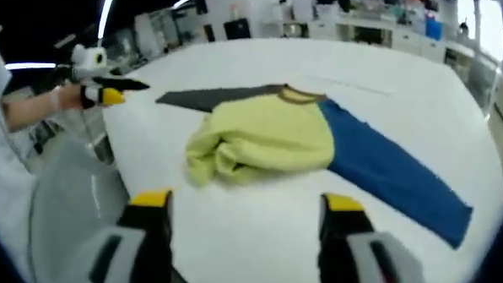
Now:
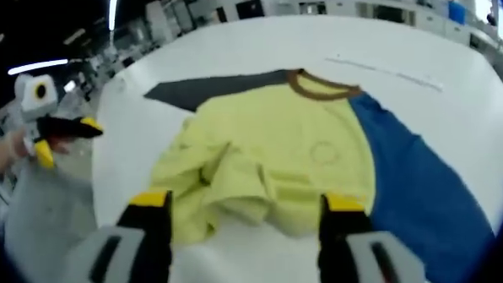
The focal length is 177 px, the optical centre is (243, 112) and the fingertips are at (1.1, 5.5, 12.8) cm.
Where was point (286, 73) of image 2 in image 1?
[275, 87]
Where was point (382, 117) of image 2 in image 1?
[340, 113]
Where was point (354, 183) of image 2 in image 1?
[319, 149]
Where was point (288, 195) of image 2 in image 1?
[278, 158]
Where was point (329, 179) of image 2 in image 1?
[303, 148]
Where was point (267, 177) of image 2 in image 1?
[260, 151]
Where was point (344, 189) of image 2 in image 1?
[313, 153]
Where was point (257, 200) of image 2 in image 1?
[254, 163]
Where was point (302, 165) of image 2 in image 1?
[286, 142]
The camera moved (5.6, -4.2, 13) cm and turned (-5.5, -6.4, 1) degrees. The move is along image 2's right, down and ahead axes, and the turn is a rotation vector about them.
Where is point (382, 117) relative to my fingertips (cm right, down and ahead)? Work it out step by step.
Same point in image 1: (340, 113)
Lens distortion: too large to triangulate
Estimated depth ≈ 19.0 cm
Right of the camera ≈ 19.3 cm
Down from the camera ≈ 0.8 cm
Offset = (right, down, depth) - fingertips = (19.3, 0.8, 19.0) - (1.1, 5.5, 12.8) = (18.2, -4.7, 6.2) cm
Between the fingers? no
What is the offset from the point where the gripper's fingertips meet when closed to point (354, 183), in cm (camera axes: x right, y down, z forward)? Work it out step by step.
Same point in image 1: (319, 149)
Lens distortion: too large to triangulate
Estimated depth ≈ 13.9 cm
Right of the camera ≈ 10.9 cm
Down from the camera ≈ 7.0 cm
Offset = (right, down, depth) - fingertips = (10.9, 7.0, 13.9) - (1.1, 5.5, 12.8) = (9.8, 1.5, 1.1) cm
Between the fingers? no
